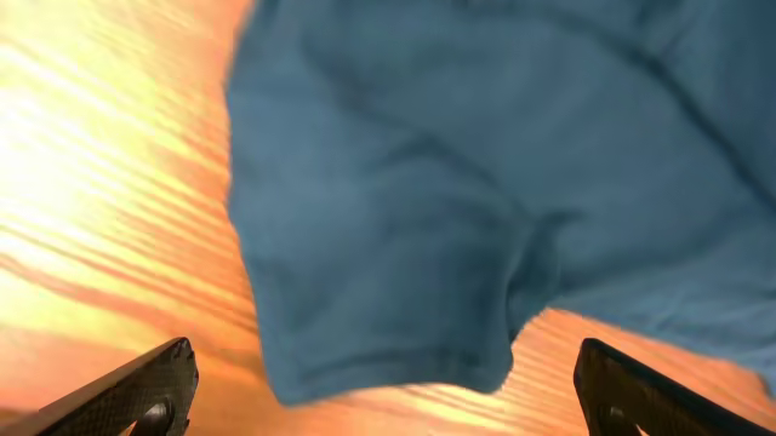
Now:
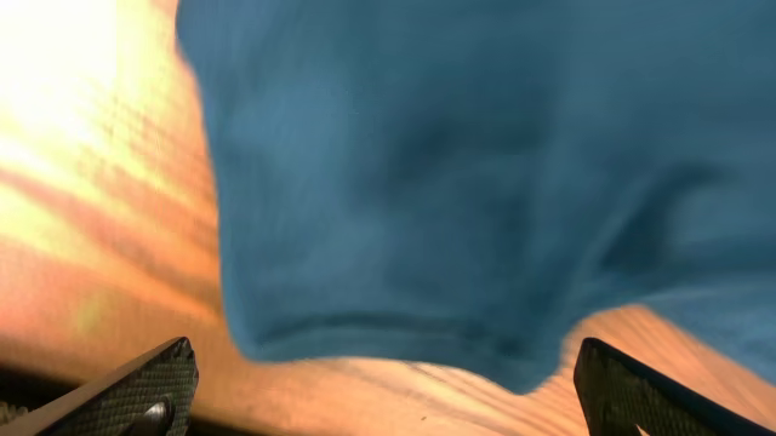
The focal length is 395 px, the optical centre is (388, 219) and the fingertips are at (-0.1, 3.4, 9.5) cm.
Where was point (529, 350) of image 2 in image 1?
[484, 357]
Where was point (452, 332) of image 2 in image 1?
[431, 358]
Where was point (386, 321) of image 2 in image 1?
[380, 358]
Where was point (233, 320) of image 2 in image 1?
[271, 378]
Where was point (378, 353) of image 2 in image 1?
[379, 383]
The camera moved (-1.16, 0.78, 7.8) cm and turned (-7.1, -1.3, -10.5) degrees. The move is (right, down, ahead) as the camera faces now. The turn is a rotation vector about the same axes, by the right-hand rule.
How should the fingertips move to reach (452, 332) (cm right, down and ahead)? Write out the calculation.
Same point in image 1: (431, 358)
Lens distortion: small
Corrected for the turn = (431, 358) rotated by (7.1, 1.3, 10.5) degrees = (418, 312)
Disparity in x = 418 − 452 = -34 px
Pixels from centre = 418 − 388 = 30 px
Depth = (focal length × move right − pixels from centre × move ahead) ÷ disparity = (395 × (-1.16) − 30 × 7.8) ÷ (-34) = (-458.2 − 234) ÷ (-34) = -692.2 ÷ (-34) = 20.4 cm
Right of the camera = (x − centre x) × depth ÷ focal length = (452 − 388) × 20.4 ÷ 395 = 3.3 cm
Down from the camera = (y − centre y) × depth ÷ focal length = (332 − 219) × 20.4 ÷ 395 = 5.8 cm
From the fingertips = (right, down, depth) − fingertips = (3.3, 5.8, 20.4) − (-0.1, 3.4, 9.5) = (3.4, 2.4, 10.9) cm
Between the fingers? no
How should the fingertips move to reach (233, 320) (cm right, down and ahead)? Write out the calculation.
Same point in image 1: (271, 378)
Lens distortion: small
Corrected for the turn = (271, 378) rotated by (7.1, 1.3, 10.5) degrees = (263, 301)
Disparity in x = 263 − 233 = 30 px
Pixels from centre = 263 − 388 = -125 px
Depth = (focal length × move right − pixels from centre × move ahead) ÷ disparity = (395 × (-1.16) − (-125) × 7.8) ÷ 30 = (-458.2 − (-975)) ÷ 30 = 516.8 ÷ 30 = 17.2 cm
Right of the camera = (x − centre x) × depth ÷ focal length = (233 − 388) × 17.2 ÷ 395 = -6.7 cm
Down from the camera = (y − centre y) × depth ÷ focal length = (320 − 219) × 17.2 ÷ 395 = 4.4 cm
From the fingertips = (right, down, depth) − fingertips = (-6.7, 4.4, 17.2) − (-0.1, 3.4, 9.5) = (-6.6, 1.0, 7.7) cm
Between the fingers? no
